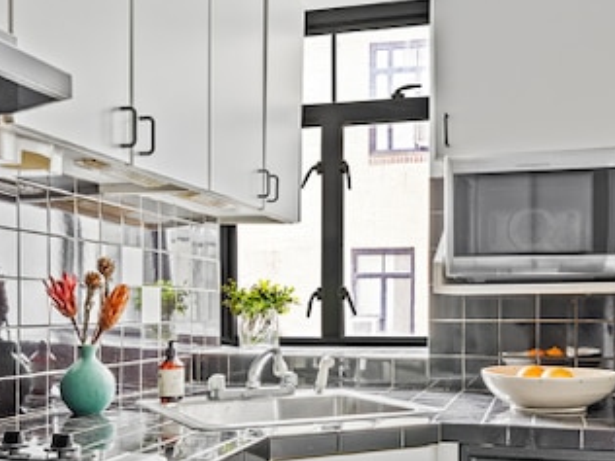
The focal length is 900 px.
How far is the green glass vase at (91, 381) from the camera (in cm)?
198.2
